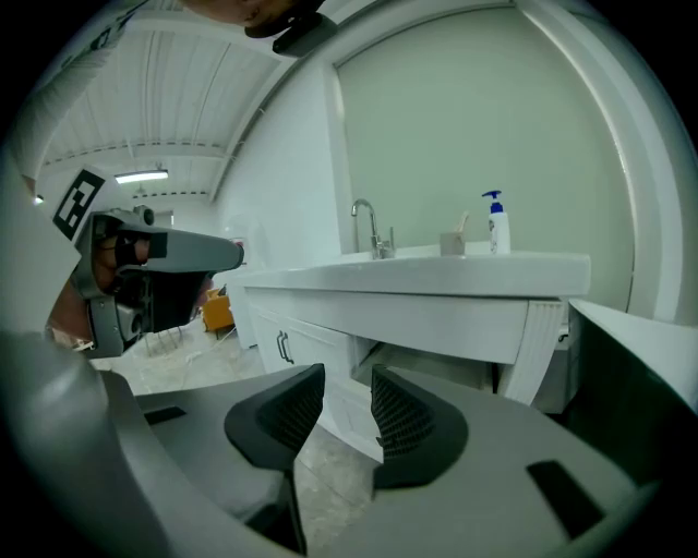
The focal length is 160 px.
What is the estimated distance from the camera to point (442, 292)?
205 millimetres

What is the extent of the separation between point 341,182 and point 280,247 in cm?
79.9

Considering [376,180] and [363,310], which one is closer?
[363,310]

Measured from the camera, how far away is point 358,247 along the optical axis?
1.028 metres

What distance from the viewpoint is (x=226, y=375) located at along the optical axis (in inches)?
43.96

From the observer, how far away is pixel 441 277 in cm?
20.2

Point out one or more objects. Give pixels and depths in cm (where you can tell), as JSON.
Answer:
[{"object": "white cabinet", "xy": [293, 342], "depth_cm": 51.6}, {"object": "sink", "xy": [459, 270], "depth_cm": 18.6}, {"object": "open drawer", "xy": [431, 366]}]

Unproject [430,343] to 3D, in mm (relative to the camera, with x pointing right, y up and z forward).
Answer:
(128, -101, 235)

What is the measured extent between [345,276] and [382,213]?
0.737 meters

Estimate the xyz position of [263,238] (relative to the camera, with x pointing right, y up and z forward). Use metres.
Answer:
(-0.926, 0.457, 1.603)

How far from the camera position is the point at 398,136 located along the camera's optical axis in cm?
73.7

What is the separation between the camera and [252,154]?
1.612 meters

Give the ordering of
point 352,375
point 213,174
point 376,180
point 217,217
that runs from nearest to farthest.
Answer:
point 352,375 → point 376,180 → point 213,174 → point 217,217

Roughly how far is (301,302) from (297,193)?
1.027 m

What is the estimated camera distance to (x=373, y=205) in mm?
921

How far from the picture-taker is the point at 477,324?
0.609 ft

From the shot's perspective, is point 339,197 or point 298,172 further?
point 298,172

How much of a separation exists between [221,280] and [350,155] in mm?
4225
